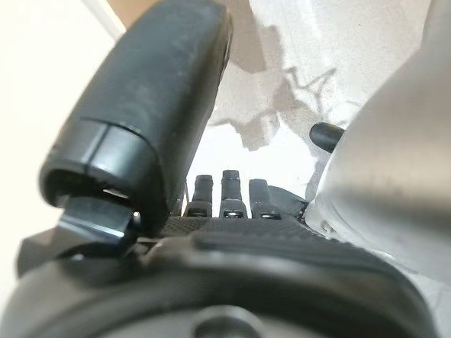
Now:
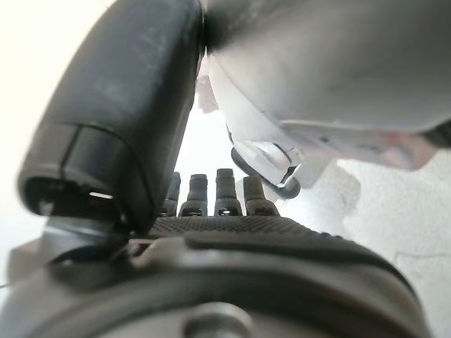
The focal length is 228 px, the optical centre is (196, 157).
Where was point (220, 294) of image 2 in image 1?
on the gripper
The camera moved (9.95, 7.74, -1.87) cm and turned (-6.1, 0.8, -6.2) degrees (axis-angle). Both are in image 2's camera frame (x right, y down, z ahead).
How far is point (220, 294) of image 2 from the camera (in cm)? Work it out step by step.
In image 1: it moves with the camera, so can't triangulate
Estimated depth ≈ 4.8 cm
